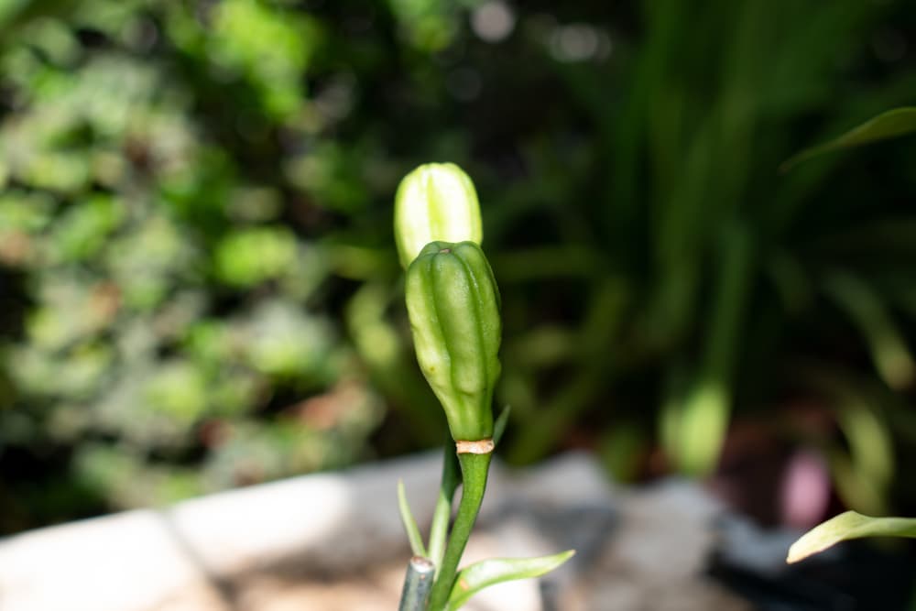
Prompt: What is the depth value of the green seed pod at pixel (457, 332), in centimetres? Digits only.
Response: 24.4

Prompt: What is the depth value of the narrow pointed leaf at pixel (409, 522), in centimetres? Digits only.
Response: 27.0

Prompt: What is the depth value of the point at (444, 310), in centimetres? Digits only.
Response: 24.3

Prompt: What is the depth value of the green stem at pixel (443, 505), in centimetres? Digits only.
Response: 26.9

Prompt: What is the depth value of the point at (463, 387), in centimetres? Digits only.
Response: 24.8

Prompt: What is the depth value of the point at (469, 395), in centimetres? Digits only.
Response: 24.8

